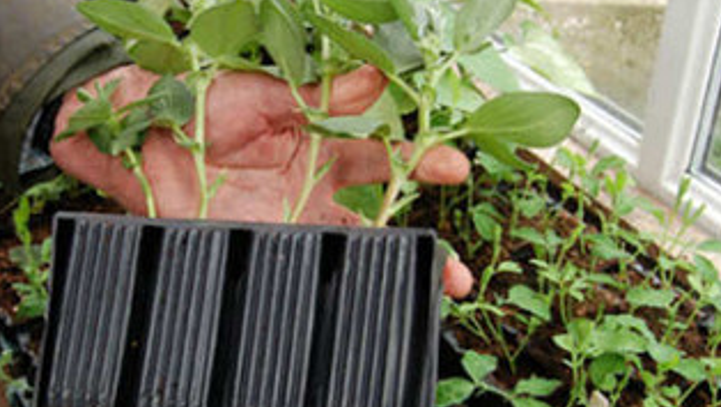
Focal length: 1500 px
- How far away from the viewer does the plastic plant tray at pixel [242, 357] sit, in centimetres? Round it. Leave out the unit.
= 61
